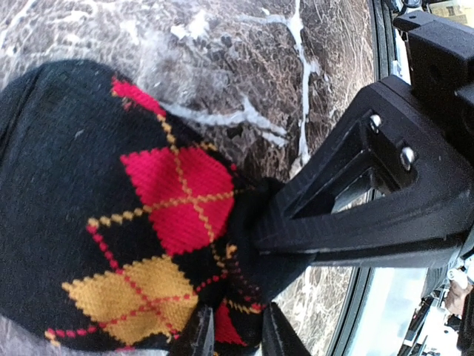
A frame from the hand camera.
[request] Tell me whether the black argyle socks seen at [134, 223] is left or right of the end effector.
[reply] left
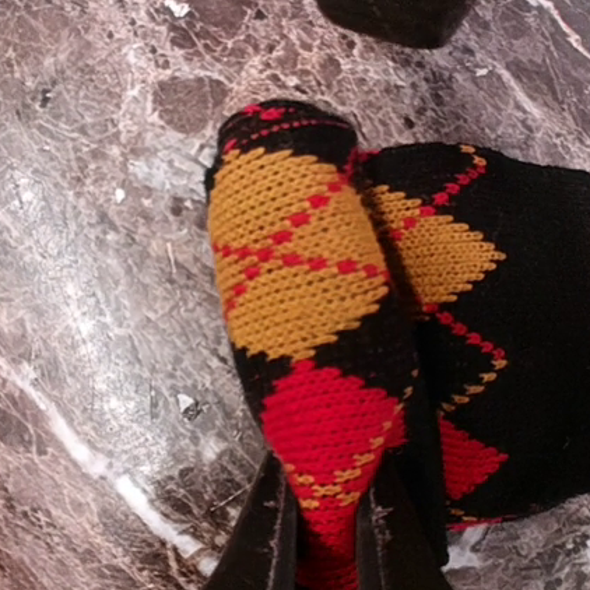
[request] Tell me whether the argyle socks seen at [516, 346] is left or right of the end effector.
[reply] right
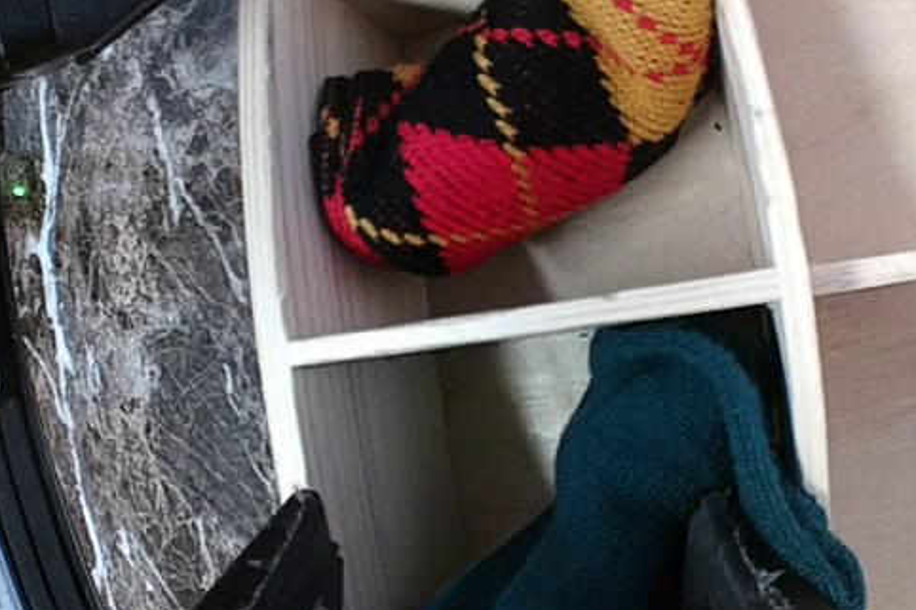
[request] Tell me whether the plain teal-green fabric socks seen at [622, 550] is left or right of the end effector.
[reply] right
